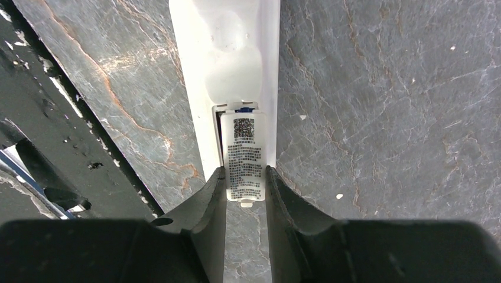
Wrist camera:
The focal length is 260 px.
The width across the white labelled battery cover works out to 0.023 m.
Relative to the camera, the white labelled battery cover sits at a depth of 0.134 m.
